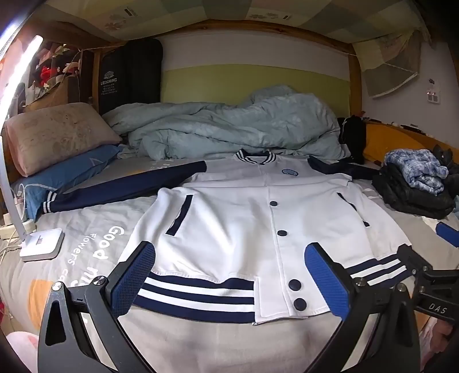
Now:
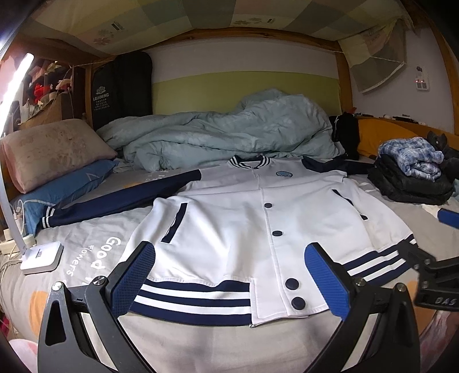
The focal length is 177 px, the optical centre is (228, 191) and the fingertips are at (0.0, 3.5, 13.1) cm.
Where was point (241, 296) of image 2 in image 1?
[246, 294]
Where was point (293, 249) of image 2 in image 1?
[297, 250]
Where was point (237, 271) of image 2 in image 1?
[243, 269]
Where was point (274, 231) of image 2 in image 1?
[279, 230]
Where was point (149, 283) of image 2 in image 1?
[153, 276]
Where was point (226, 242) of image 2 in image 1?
[232, 238]
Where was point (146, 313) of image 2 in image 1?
[150, 307]
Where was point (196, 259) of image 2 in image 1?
[201, 254]
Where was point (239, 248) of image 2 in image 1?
[245, 246]
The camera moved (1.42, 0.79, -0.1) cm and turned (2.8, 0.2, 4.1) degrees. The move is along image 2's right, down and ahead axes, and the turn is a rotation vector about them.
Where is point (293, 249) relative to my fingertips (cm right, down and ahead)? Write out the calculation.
Match in image 1: (297, 250)
Lens distortion: small
Corrected for the turn = (297, 250) rotated by (-2.8, -0.2, -4.1) degrees = (302, 254)
Shift in x = 302 - 293 = 9 px, too small to triangulate
Estimated depth ≈ 24.6 cm
Right of the camera ≈ 9.8 cm
Down from the camera ≈ 8.9 cm
From the fingertips = (right, down, depth) - fingertips = (9.8, 8.9, 24.6) - (0.0, 3.5, 13.1) = (9.8, 5.4, 11.5) cm
Would the fingertips close on that exact spot? no
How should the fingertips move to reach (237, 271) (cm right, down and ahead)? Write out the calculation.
Match in image 1: (243, 269)
Lens distortion: small
Corrected for the turn = (243, 269) rotated by (-2.8, -0.2, -4.1) degrees = (249, 278)
Shift in x = 249 - 237 = 12 px
Pixels from centre = 249 - 228 = 21 px
Depth = (focal length * move right - pixels from centre * move ahead) / shift = (177 * 1.42 - 21 * (-0.1)) / 12 = (251.34 - (-2.1)) / 12 = 253.44 / 12 = 21.1 cm
Right of the camera ≈ 1.2 cm
Down from the camera ≈ 10.3 cm
From the fingertips = (right, down, depth) - fingertips = (1.2, 10.3, 21.1) - (0.0, 3.5, 13.1) = (1.2, 6.8, 8.0) cm
Would the fingertips close on that exact spot? no
